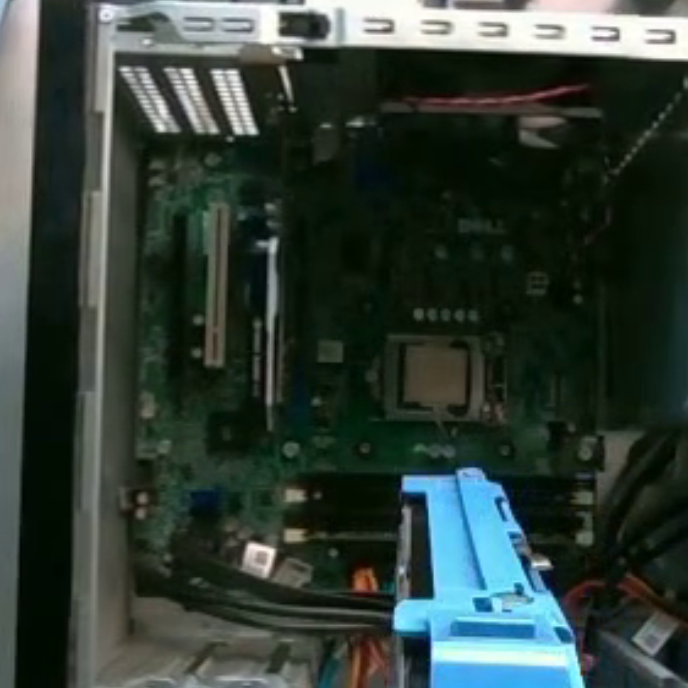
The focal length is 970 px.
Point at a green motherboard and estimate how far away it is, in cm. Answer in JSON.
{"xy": [366, 317], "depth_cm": 51.9}
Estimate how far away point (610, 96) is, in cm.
41.4
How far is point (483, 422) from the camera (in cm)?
51.7
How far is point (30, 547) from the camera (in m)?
0.350
